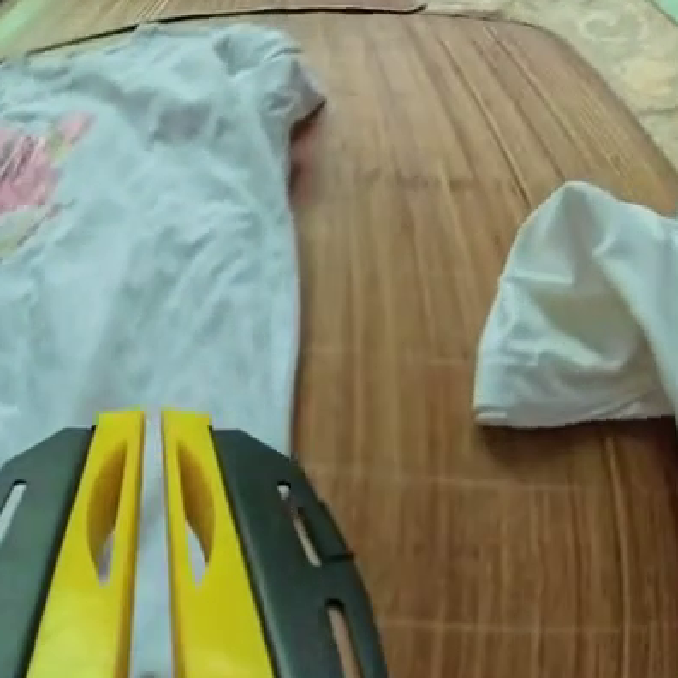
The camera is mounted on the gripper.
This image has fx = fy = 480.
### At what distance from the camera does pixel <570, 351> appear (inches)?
The depth is 10.5 in.

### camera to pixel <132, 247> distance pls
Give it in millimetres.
The camera is 329 mm from pixel <132, 247>.

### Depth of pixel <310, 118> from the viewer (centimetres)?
I'd estimate 44.7 cm.

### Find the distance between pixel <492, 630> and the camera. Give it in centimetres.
19.8 cm from the camera.

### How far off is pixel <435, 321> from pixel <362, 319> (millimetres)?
approx 46 mm

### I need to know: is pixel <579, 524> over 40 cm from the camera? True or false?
false

